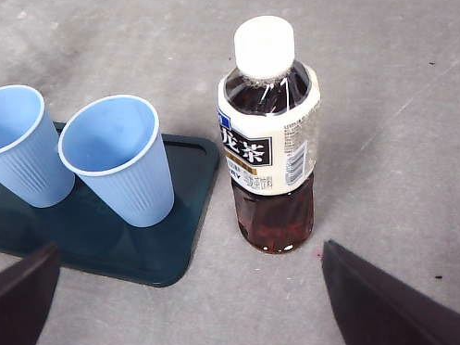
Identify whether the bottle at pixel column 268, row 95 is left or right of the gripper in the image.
Right

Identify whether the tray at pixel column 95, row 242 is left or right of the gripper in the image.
Left

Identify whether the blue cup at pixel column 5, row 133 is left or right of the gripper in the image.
Left

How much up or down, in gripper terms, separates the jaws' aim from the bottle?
Up: 0.020 m

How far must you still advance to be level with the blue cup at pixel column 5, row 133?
0.278 m

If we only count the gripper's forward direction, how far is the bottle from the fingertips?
0.119 m

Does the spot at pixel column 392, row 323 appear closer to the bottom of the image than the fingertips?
Yes

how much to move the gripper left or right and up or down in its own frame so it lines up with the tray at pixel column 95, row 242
Left: 0.090 m and down: 0.147 m

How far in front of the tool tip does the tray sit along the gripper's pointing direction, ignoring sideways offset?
0.233 m

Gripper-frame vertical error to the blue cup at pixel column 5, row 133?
Down: 0.053 m

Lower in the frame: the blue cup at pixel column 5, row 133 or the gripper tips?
The gripper tips

